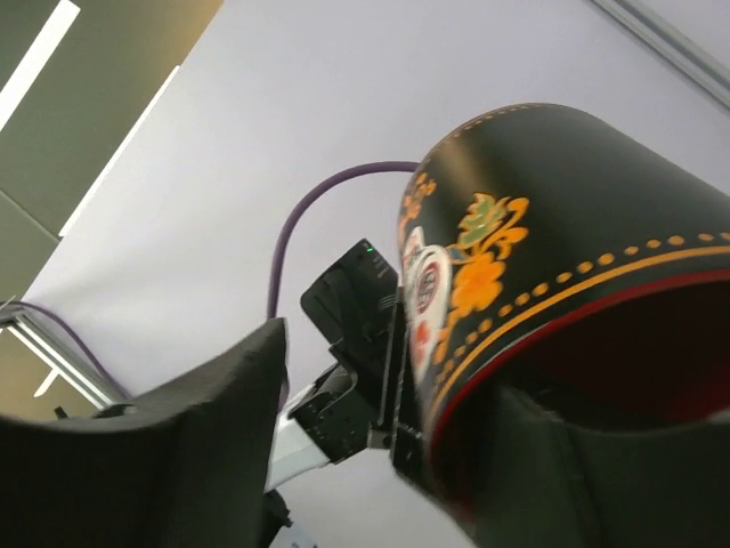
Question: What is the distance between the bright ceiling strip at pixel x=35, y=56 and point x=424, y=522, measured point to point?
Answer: Roughly 217 cm in a straight line.

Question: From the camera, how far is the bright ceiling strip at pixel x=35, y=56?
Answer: The bright ceiling strip at pixel x=35, y=56 sits about 176 cm away.

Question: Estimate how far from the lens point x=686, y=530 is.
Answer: Looks like 4 cm.

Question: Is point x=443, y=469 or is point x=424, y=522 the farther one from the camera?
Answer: Point x=424, y=522 sits farther back.

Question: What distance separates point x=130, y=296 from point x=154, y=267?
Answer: The distance is about 7 cm.

